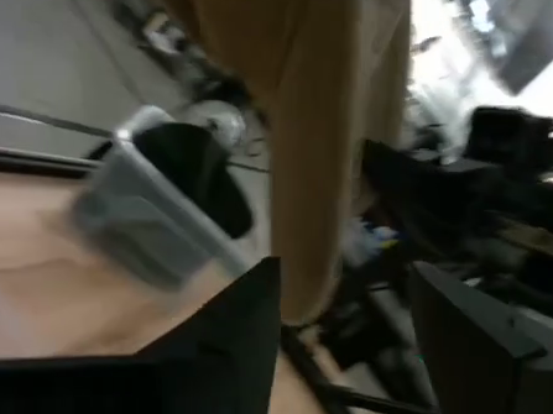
The camera sees point (468, 315) at a depth of 2.8 inches.
The z-distance from the camera to the hat at (317, 130) is 4.4 inches.
The distance between the lens and point (176, 303) is 24.6 inches.
Relative to the camera, point (115, 106) sits at a depth of 105.4 inches.
